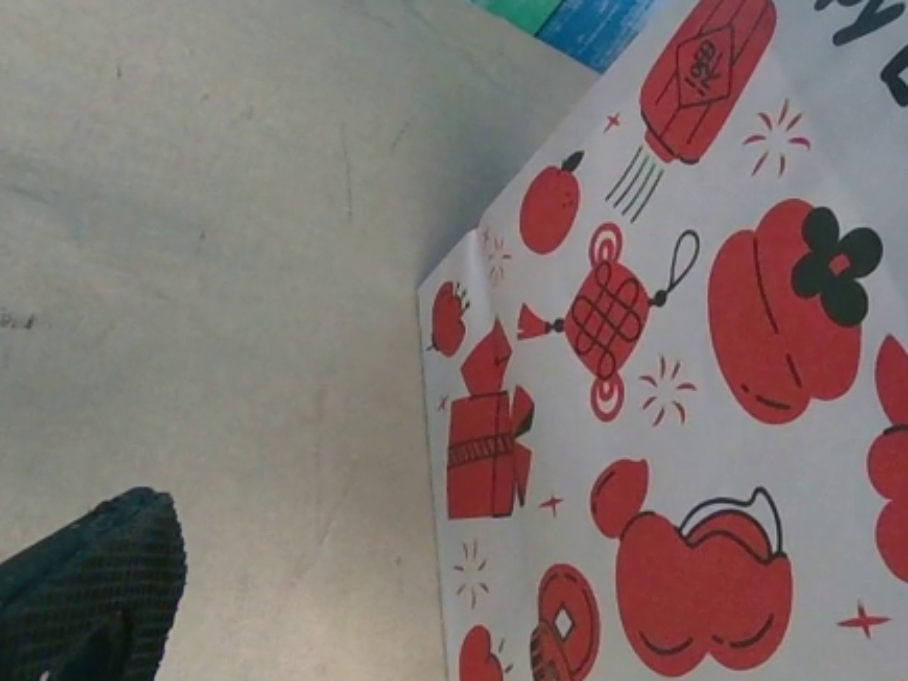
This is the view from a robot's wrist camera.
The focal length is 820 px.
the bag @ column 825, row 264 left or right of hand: Right
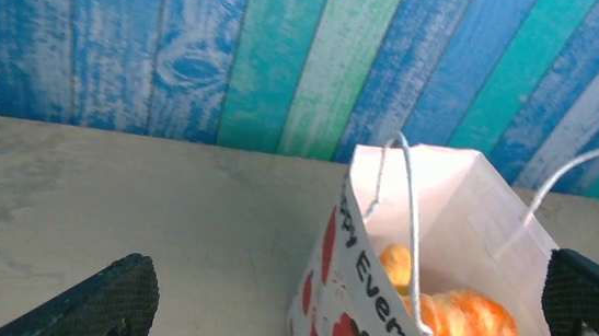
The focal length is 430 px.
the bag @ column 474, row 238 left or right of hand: Right
